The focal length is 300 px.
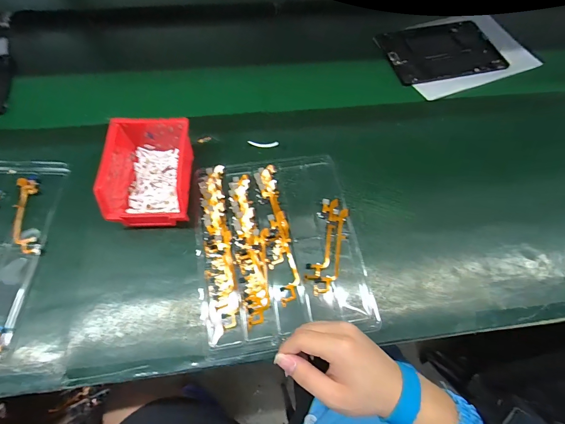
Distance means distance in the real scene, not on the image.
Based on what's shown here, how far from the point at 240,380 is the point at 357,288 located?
0.82 m

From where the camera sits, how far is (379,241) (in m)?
0.44

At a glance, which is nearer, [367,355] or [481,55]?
[367,355]

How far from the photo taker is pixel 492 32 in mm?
719

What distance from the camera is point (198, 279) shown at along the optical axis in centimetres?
40.4

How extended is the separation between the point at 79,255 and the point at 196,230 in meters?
0.16

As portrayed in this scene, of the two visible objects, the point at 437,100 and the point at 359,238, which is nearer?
the point at 359,238

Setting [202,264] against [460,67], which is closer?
[202,264]

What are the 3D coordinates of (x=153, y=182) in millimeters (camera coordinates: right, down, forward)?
(-195, -45, 460)

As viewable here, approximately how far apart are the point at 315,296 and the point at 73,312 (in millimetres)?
312

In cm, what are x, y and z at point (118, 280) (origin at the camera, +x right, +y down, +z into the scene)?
(-22.1, 9.3, 41.0)

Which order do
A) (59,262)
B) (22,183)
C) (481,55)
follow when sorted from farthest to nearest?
1. (481,55)
2. (22,183)
3. (59,262)

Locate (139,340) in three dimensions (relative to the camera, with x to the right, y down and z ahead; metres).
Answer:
(-0.175, 0.157, 0.374)

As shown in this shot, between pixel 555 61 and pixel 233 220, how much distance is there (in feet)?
2.65

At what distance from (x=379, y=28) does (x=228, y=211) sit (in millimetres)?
575

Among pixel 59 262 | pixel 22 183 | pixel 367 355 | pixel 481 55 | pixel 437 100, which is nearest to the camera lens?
pixel 367 355

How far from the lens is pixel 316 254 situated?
421 millimetres

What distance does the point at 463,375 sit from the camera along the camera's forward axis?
3.065ft

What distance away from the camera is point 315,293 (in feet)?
1.31

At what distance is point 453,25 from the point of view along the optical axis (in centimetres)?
71.4

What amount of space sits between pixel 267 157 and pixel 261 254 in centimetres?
17.5

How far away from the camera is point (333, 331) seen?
0.29 m

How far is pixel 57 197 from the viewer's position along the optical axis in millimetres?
447
